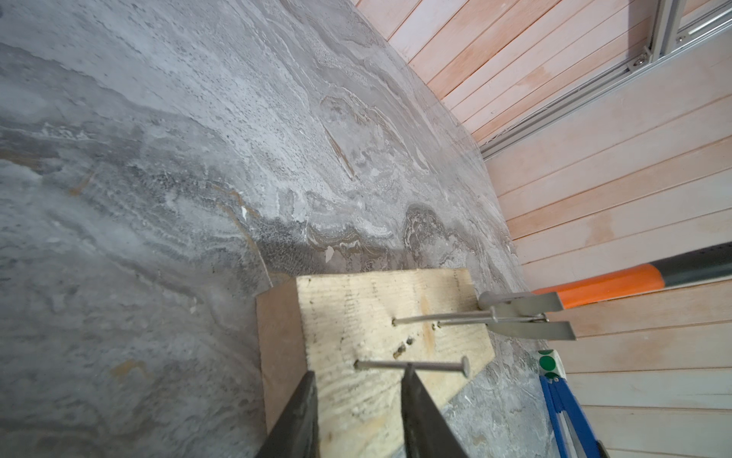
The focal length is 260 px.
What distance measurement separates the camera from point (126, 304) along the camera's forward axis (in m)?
0.097

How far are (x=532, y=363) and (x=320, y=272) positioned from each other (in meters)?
0.442

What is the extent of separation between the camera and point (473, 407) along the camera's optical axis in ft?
0.814

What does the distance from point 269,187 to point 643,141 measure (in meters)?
0.781

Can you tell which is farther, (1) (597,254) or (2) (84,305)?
(1) (597,254)

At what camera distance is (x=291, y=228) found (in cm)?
16.3

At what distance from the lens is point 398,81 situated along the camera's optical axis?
1.316ft

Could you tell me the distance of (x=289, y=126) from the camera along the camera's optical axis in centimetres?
19.1

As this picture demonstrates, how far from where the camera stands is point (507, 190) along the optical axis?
2.330 feet

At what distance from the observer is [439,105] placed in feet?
1.748

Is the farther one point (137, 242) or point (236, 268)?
point (236, 268)

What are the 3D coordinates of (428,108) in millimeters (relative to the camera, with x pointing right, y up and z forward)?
(128, 217, 474)

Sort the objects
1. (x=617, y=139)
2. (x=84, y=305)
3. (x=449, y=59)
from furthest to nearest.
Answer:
(x=617, y=139) > (x=449, y=59) > (x=84, y=305)

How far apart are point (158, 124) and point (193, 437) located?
0.430ft

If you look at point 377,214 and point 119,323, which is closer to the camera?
point 119,323

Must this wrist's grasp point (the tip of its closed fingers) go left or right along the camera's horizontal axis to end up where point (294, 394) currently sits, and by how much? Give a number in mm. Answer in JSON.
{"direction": "left", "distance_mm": 21}

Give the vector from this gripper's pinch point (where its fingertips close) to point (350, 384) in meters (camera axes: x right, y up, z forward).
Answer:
(-0.004, -0.010, 0.014)

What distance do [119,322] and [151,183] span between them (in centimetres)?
5.6

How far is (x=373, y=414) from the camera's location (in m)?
0.113

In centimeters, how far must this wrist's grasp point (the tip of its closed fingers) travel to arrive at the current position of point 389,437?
4.2

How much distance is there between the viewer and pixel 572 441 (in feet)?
1.255

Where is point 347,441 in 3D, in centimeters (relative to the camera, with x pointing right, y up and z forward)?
(-0.5, -7.6, 10.0)

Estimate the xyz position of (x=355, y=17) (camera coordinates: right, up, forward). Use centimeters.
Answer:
(-0.5, 28.2, 35.6)

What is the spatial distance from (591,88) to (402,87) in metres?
0.516

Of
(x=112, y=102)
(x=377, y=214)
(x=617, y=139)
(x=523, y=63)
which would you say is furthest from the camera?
(x=617, y=139)

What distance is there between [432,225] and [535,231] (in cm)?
49.7

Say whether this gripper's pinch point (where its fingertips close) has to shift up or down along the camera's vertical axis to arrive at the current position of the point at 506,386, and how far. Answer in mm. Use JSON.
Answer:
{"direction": "down", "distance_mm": 126}
